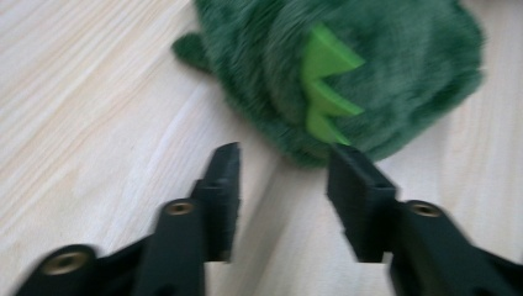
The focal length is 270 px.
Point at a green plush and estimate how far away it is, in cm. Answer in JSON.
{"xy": [341, 70], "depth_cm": 11.1}
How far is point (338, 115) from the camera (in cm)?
12.0
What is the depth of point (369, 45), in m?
0.11
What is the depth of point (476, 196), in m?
0.15
